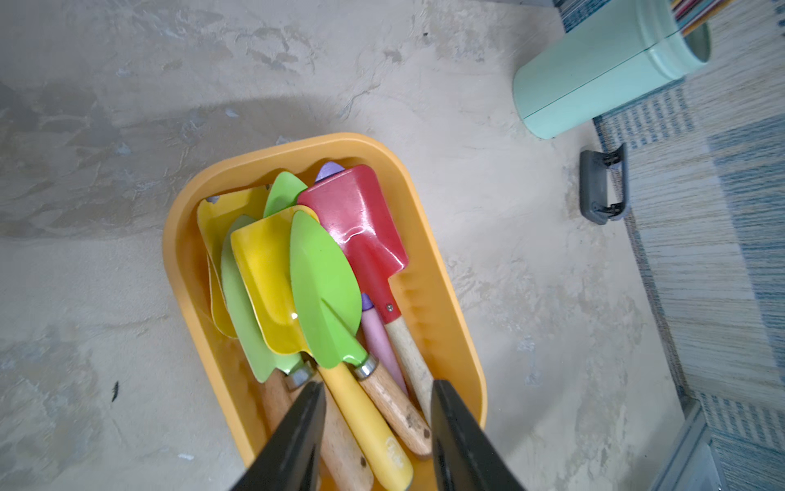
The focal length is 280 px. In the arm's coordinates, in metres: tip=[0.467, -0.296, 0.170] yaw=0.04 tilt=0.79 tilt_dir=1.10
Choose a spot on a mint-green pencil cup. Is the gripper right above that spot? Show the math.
Mint-green pencil cup: pixel (625, 52)
Going straight down, the gripper lands at: (317, 351)
Gap right in the picture ≈ 0.281 m
Gap up in the picture ≈ 0.256 m
Picture right, in the arm's axes = (cos(yaw), sin(yaw)) = (cos(0.04), sin(0.04)) = (0.999, 0.040)
Picture up, in the arm's axes = (-sin(yaw), cos(yaw)) = (-0.040, 0.999)
Move = gap right * picture right + gap up * picture up = 0.281 * (0.999, 0.040) + 0.256 * (-0.040, 0.999) = (0.270, 0.267) m
Target = tip + move = (0.467, -0.296) + (0.270, 0.267) = (0.737, -0.029) m
Length of the move = sqrt(0.270^2 + 0.267^2) = 0.380 m
Lined up (within 0.02 m)? 0.380 >= 0.02, so no
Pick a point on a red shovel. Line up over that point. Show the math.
Red shovel: pixel (344, 198)
Going straight down, the gripper lands at: (317, 351)
Gap right in the picture ≈ 0.018 m
Gap up in the picture ≈ 0.099 m
Picture right, in the arm's axes = (cos(yaw), sin(yaw)) = (cos(0.04), sin(0.04)) = (0.999, 0.040)
Picture up, in the arm's axes = (-sin(yaw), cos(yaw)) = (-0.040, 0.999)
Move = gap right * picture right + gap up * picture up = 0.018 * (0.999, 0.040) + 0.099 * (-0.040, 0.999) = (0.014, 0.100) m
Target = tip + move = (0.467, -0.296) + (0.014, 0.100) = (0.481, -0.196) m
Length of the move = sqrt(0.014^2 + 0.100^2) = 0.101 m
Already lined up (within 0.02 m)? 0.101 >= 0.02, so no
